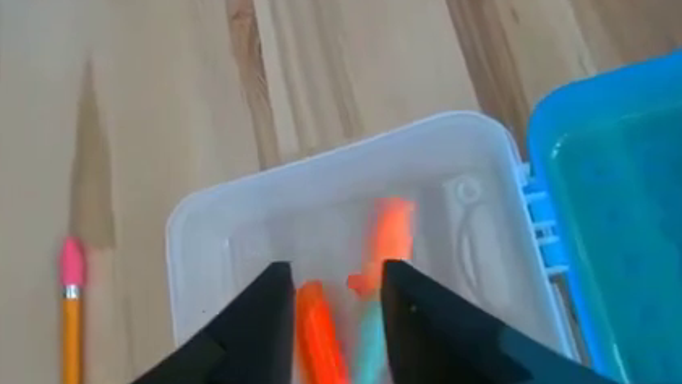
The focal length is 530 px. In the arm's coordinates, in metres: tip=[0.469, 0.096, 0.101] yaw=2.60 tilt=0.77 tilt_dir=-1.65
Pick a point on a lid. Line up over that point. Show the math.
Lid: pixel (666, 140)
Going straight down, the gripper lands at: (431, 318)
Gap right in the image ≈ 0.086 m
Gap up in the image ≈ 0.059 m
Image right, in the arm's axes = (cos(yaw), sin(yaw)) = (cos(2.60), sin(2.60)) = (-0.857, 0.516)
Image up, in the arm's axes = (-sin(yaw), cos(yaw)) = (-0.516, -0.857)
Move = gap right × image right + gap up × image up = 0.086 × (-0.857, 0.516) + 0.059 × (-0.516, -0.857) = (-0.104, -0.006) m
Target = tip + move = (0.469, 0.096) + (-0.104, -0.006) = (0.365, 0.090) m
Length of the move = √((-0.104)² + (-0.006)²) = 0.104 m
Already lined up (within 0.02 m)? 0.104 ≥ 0.02, so no
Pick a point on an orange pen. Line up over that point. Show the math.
Orange pen: pixel (73, 258)
Going straight down, the gripper lands at: (431, 318)
Gap right in the image ≈ -0.173 m
Gap up in the image ≈ 0.034 m
Image right, in the arm's axes = (cos(yaw), sin(yaw)) = (cos(2.60), sin(2.60)) = (-0.857, 0.516)
Image up, in the arm's axes = (-sin(yaw), cos(yaw)) = (-0.516, -0.857)
Move = gap right × image right + gap up × image up = -0.173 × (-0.857, 0.516) + 0.034 × (-0.516, -0.857) = (0.131, -0.118) m
Target = tip + move = (0.469, 0.096) + (0.131, -0.118) = (0.600, -0.022) m
Length of the move = √(0.131² + (-0.118)²) = 0.176 m
Already lined up (within 0.02 m)? 0.176 ≥ 0.02, so no
